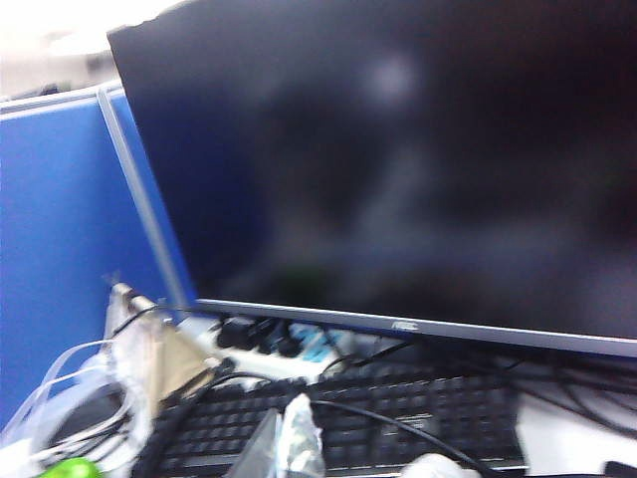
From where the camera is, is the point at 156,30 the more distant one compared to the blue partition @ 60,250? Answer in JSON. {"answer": false}
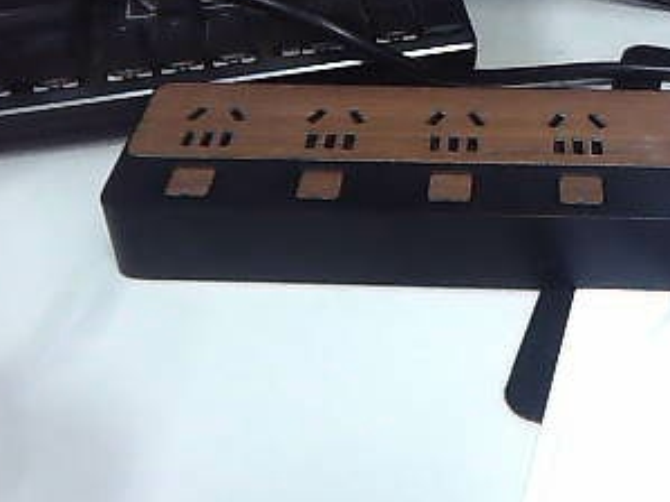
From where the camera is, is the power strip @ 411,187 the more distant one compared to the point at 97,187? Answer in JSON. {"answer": false}
